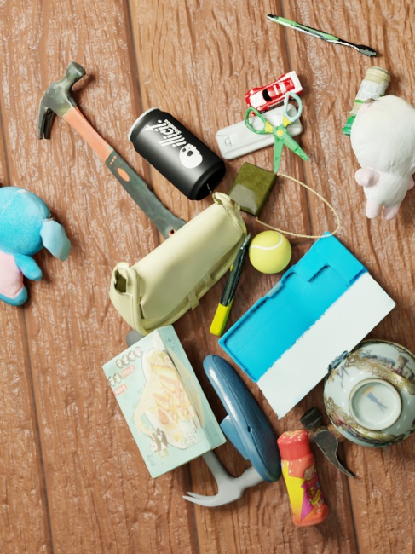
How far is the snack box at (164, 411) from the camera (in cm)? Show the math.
Edge pixels: (132, 343), (188, 462)
True span: about 19.9 cm
Apparent span = sqrt((188 - 132)^2 + (462 - 343)^2) = 132 px
Focal length: about 780 px
Depth = focal length * true span / apparent span = 780 * 19.9 / 132 = 117.6 cm
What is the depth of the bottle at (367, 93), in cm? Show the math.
Edge pixels: (378, 66), (349, 135)
True span: about 11.3 cm
Apparent span = sqrt((378 - 349)^2 + (135 - 66)^2) = 75 px
Depth = focal length * true span / apparent span = 780 * 11.3 / 75 = 117.5 cm
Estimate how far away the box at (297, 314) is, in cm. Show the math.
Edge pixels: (249, 377), (363, 265)
True span: about 24.1 cm
Apparent span = sqrt((363 - 249)^2 + (377 - 265)^2) = 160 px
Depth = focal length * true span / apparent span = 780 * 24.1 / 160 = 117.5 cm
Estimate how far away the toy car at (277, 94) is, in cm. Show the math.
Edge pixels: (246, 103), (299, 80)
True span: about 9.0 cm
Apparent span = sqrt((299 - 246)^2 + (103 - 80)^2) = 58 px
Depth = focal length * true span / apparent span = 780 * 9.0 / 58 = 121.0 cm
